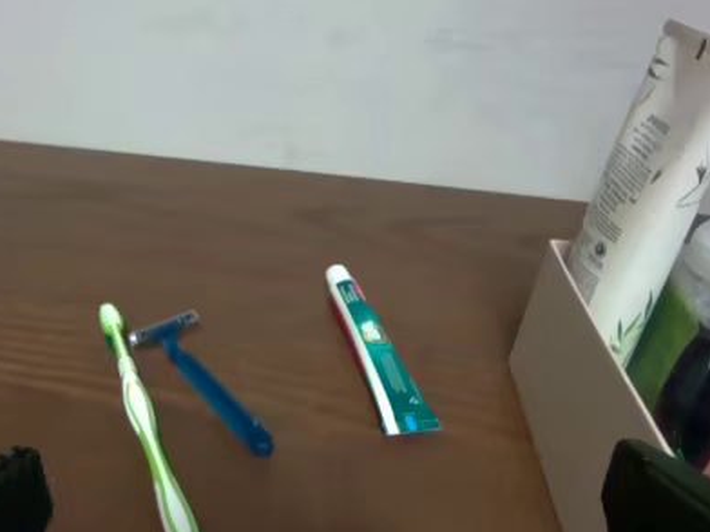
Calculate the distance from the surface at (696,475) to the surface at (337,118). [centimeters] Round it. approx 54 centimeters
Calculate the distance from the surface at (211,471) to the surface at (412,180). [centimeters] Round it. approx 41 centimeters
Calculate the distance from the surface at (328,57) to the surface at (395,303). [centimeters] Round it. approx 26 centimeters
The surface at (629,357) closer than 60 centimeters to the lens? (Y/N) Y
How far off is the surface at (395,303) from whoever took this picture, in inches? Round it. Roughly 17 inches from the viewpoint.
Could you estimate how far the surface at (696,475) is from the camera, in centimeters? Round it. About 8 centimeters from the camera.
